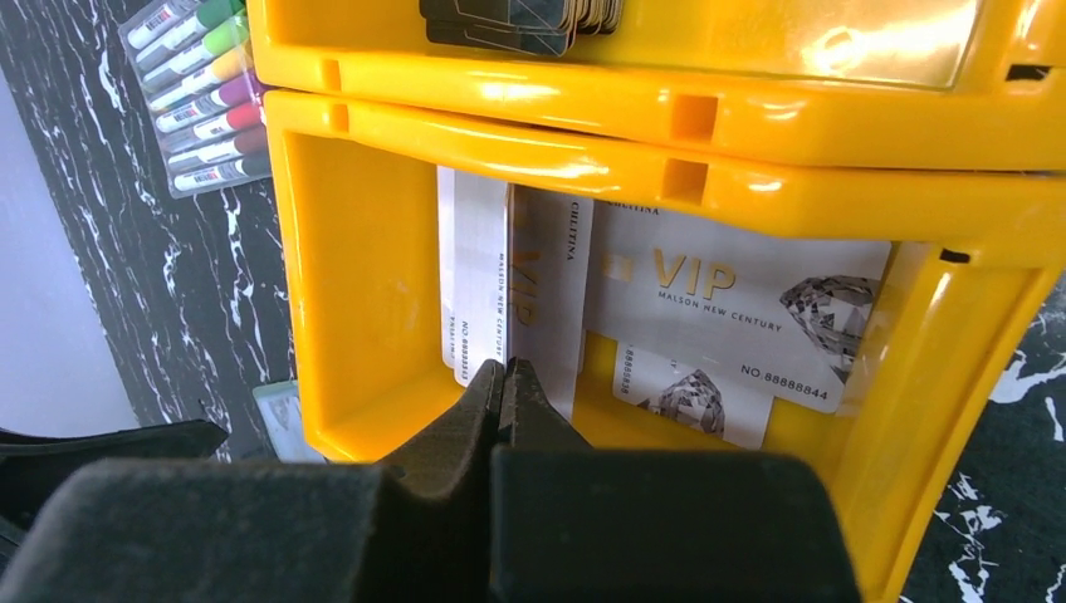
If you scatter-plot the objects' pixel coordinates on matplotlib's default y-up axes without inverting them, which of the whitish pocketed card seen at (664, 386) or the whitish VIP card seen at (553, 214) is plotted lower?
the whitish VIP card
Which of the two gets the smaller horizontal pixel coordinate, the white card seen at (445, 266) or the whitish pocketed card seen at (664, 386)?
the white card
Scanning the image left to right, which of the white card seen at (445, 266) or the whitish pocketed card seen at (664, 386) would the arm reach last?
the whitish pocketed card
